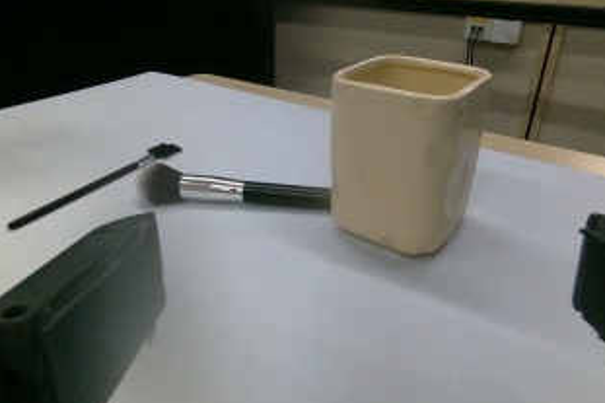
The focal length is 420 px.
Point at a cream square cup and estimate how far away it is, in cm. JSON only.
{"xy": [409, 100], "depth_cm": 22.4}
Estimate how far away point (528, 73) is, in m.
1.367
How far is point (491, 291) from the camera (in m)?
0.250
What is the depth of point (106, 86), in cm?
62.7
